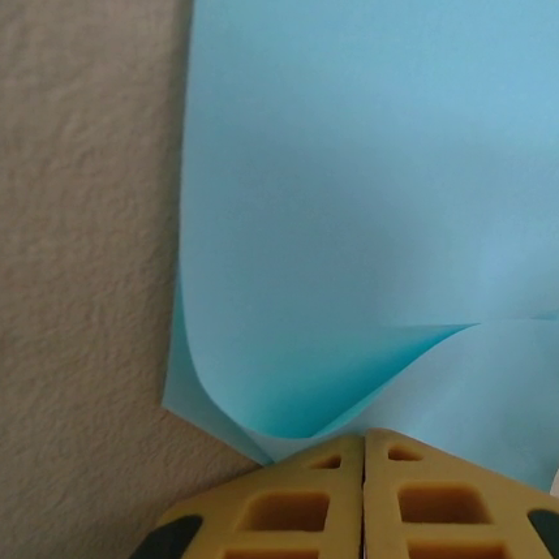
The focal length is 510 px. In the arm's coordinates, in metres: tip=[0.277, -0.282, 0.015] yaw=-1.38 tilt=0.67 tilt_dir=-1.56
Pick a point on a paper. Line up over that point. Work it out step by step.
Paper: at (439, 154)
Going straight down, the gripper lands at: (357, 449)
Gap right in the image ≈ 0.014 m
Gap up in the image ≈ 0.054 m
Image right, in the arm's axes = (cos(yaw), sin(yaw)) = (cos(-1.38), sin(-1.38)) = (0.190, -0.982)
Image up, in the arm's axes = (-sin(yaw), cos(yaw)) = (0.982, 0.190)
Move = gap right * image right + gap up * image up = 0.014 * (0.190, -0.982) + 0.054 * (0.982, 0.190) = (0.056, -0.003) m
Target = tip + move = (0.277, -0.282) + (0.056, -0.003) = (0.333, -0.285) m
Length of the move = sqrt(0.056^2 + (-0.003)^2) = 0.056 m
Already lined up (within 0.02 m)? 0.056 >= 0.02, so no
